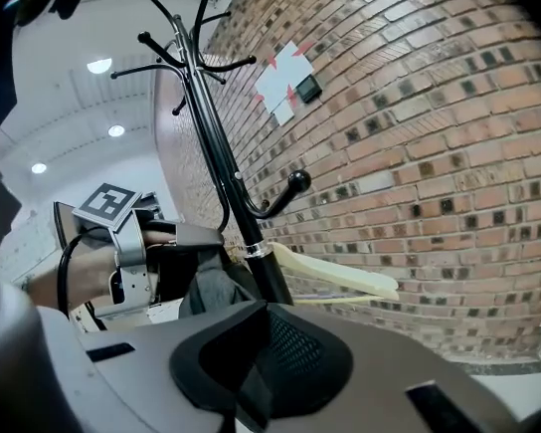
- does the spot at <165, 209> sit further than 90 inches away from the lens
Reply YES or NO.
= YES
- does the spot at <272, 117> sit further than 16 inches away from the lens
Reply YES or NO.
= YES
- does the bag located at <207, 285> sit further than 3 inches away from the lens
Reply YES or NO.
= YES
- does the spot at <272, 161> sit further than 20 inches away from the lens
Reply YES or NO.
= YES
